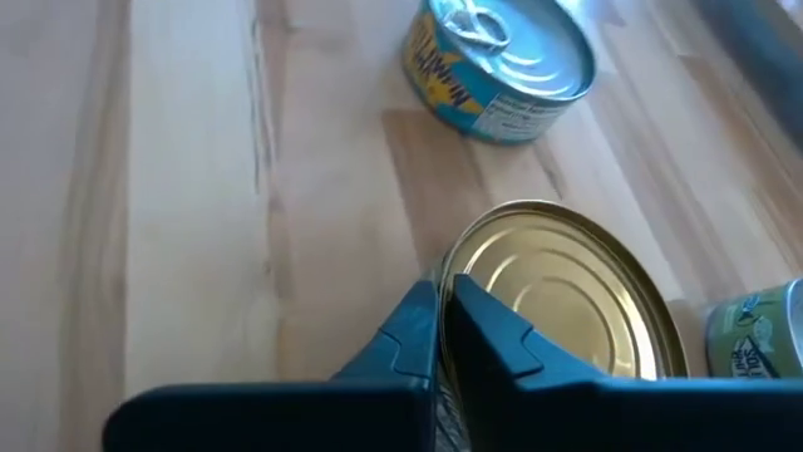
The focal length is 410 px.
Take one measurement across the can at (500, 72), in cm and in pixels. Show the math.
Physical size ≈ 7.7 cm
Edge pixels: (404, 72), (595, 72)
Size in the image = 595 − 404 = 191 px
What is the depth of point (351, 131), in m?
0.133
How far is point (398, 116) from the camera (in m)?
0.143
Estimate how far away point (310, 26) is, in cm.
14.4
